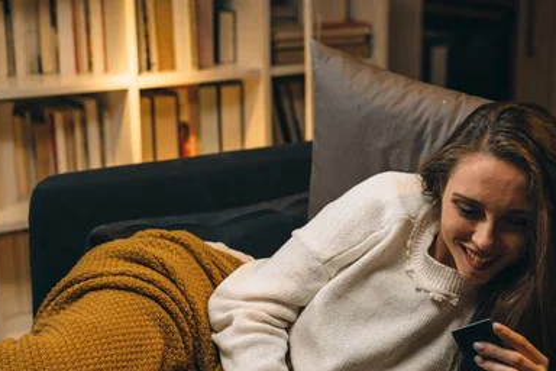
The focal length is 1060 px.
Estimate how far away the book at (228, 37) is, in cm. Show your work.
Edges: (226, 10), (226, 64)
Actual size ~ 16.0 cm
Size in pixels = 64 - 10 = 54 px
Distance from the camera = focal length * actual size / size in pixels = 1060 * 16.0 / 54 = 314.1 cm
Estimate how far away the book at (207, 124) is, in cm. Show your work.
Edges: (207, 85), (209, 153)
Actual size ~ 20.1 cm
Size in pixels = sqrt((209 - 207)**2 + (153 - 85)**2) = 68 px
Distance from the camera = focal length * actual size / size in pixels = 1060 * 20.1 / 68 = 313.3 cm
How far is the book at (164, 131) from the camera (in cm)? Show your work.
Edges: (165, 93), (167, 159)
Actual size ~ 19.2 cm
Size in pixels = sqrt((167 - 165)**2 + (159 - 93)**2) = 66 px
Distance from the camera = focal length * actual size / size in pixels = 1060 * 19.2 / 66 = 308.4 cm
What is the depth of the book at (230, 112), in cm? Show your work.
Edges: (231, 82), (232, 150)
Actual size ~ 20.4 cm
Size in pixels = sqrt((232 - 231)**2 + (150 - 82)**2) = 68 px
Distance from the camera = focal length * actual size / size in pixels = 1060 * 20.4 / 68 = 318.0 cm
